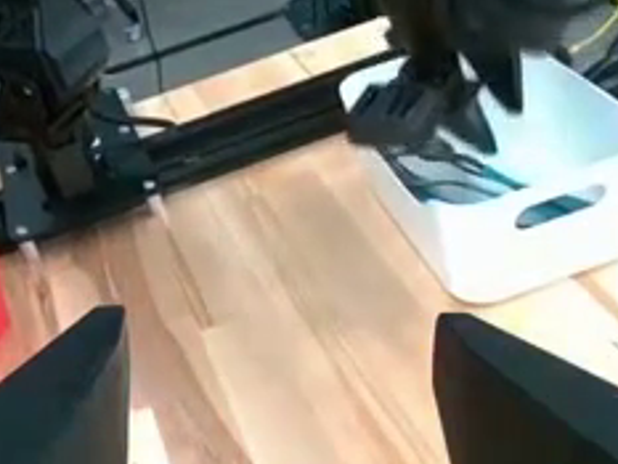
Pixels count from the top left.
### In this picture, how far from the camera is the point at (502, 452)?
9.0 cm

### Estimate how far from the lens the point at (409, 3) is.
47.6 cm

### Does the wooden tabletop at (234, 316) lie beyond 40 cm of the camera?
Yes

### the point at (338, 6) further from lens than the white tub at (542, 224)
Yes

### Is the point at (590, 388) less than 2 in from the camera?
No

